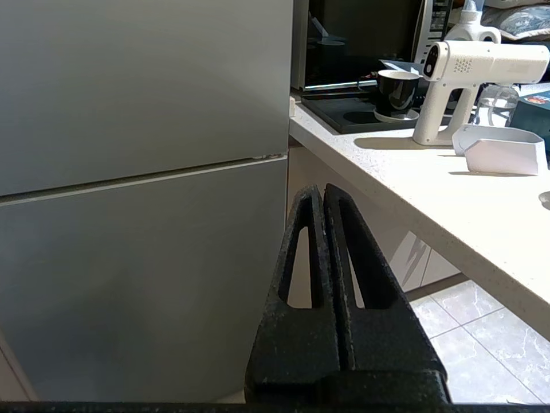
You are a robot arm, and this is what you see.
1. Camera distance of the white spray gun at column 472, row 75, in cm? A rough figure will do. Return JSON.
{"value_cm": 63}
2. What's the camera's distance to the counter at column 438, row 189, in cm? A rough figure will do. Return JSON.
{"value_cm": 55}
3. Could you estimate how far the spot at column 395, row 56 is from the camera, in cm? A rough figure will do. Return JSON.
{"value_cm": 99}
